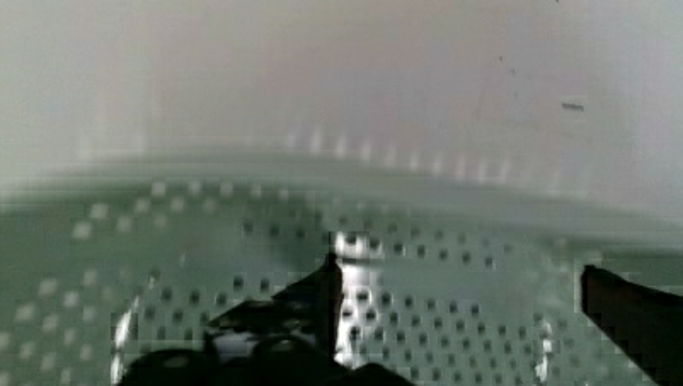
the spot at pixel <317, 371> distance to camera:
3.8 in
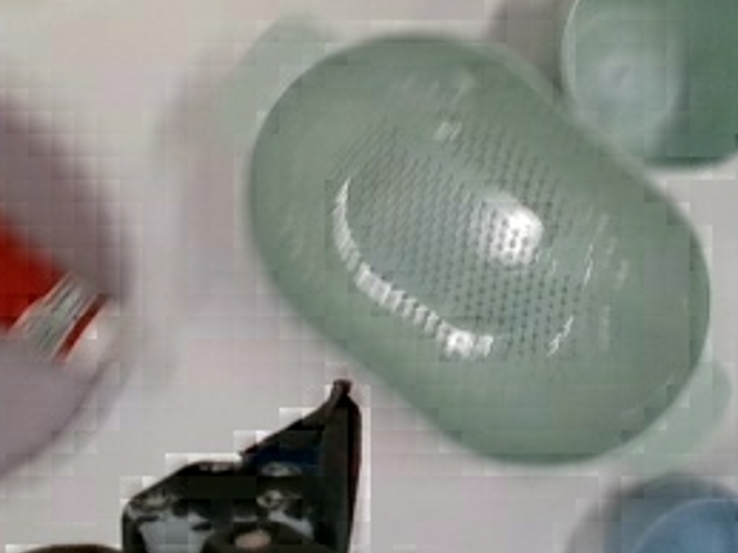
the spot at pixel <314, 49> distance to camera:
19.9 in
